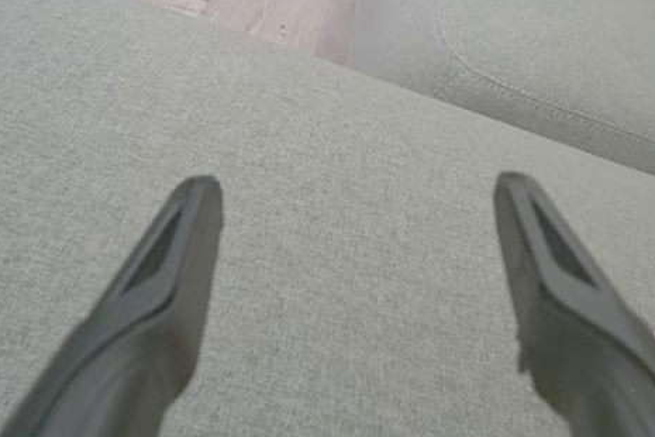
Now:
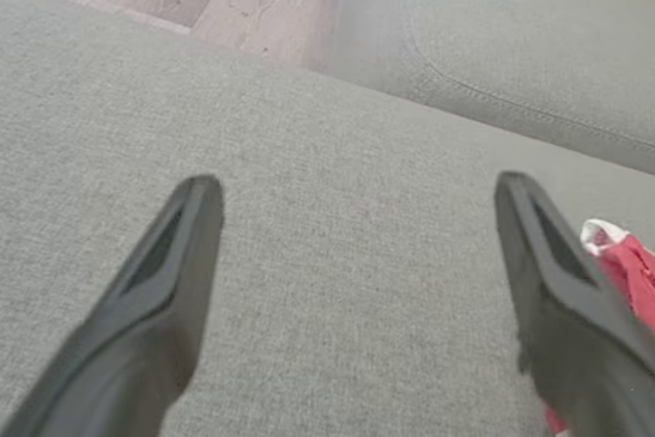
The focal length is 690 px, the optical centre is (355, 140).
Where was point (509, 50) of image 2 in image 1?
[539, 45]
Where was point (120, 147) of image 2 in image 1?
[131, 151]
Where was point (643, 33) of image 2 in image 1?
out of view
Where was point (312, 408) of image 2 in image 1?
out of view
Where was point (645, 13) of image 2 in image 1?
out of view
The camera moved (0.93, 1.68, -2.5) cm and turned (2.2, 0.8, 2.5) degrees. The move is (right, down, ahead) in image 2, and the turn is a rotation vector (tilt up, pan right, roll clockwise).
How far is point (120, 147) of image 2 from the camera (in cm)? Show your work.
Match in image 1: (131, 151)
Lens distortion: small
With the camera's turn undone = (131, 151) rotated by (-2.2, -0.8, -2.5) degrees = (121, 188)
Shift in y = 188 - 147 = 41 px
Pixels from centre = 188 - 140 = 48 px
Depth = (focal length · move down - pixels from centre · move ahead) / shift = (690 · 1.68 - 48 · (-2.5)) / 41 = (1159.2 - (-120)) / 41 = 1279.2 / 41 = 31.2 cm
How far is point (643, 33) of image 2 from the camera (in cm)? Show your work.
Match in image 1: out of view, so can't triangulate
Depth by eye ≈ 82.8 cm
